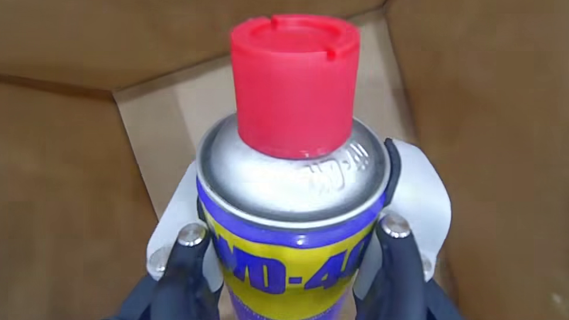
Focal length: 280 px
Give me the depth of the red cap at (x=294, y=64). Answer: About 0.058 m
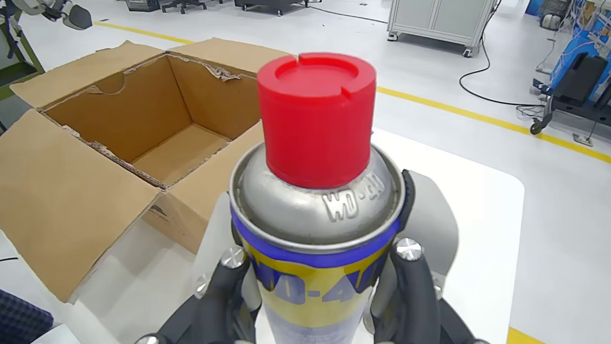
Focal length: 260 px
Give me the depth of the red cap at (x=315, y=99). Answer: About 0.061 m
